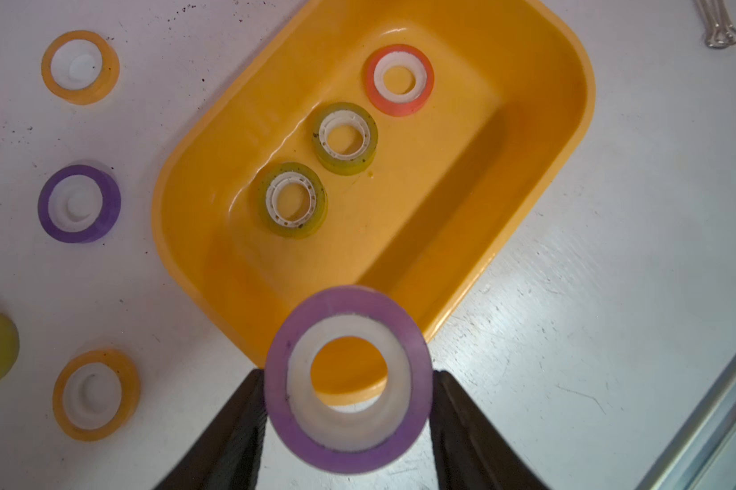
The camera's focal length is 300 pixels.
**Wider than 4.3 centimetres? I mean the purple roll near (76, 221). Write 1 for yes and 0 for no.**
1

